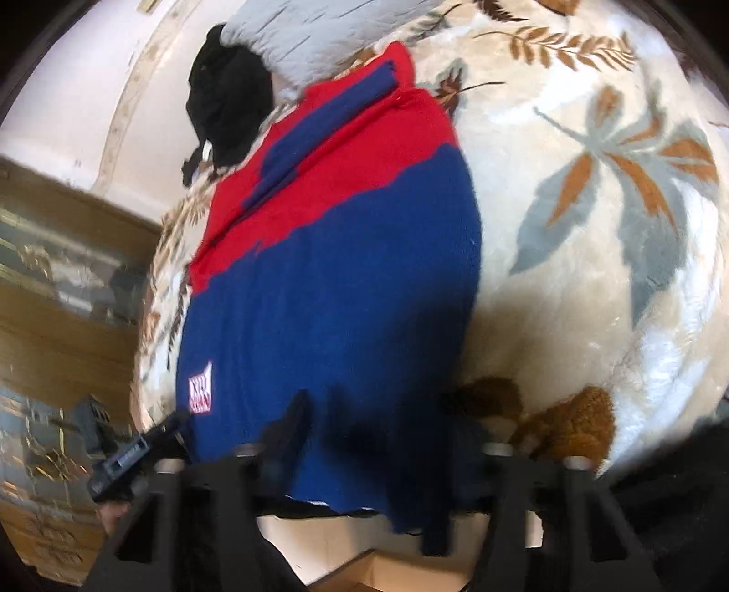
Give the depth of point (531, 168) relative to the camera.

11.4 cm

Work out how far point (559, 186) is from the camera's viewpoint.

10.2 cm

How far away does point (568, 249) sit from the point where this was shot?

9.4 cm

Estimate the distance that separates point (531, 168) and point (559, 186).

2.0 cm

